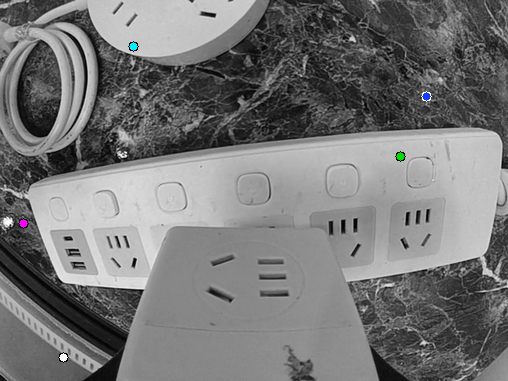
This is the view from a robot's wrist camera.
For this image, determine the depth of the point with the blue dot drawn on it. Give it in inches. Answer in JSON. {"estimate_in": 5.1}
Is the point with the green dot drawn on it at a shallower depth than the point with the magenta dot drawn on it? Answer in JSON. {"estimate": true}
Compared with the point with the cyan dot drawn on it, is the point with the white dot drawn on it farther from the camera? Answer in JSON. {"estimate": true}
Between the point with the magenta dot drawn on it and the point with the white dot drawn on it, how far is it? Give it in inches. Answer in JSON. {"estimate_in": 7.7}
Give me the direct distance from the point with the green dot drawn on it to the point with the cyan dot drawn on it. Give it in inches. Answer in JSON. {"estimate_in": 5.5}
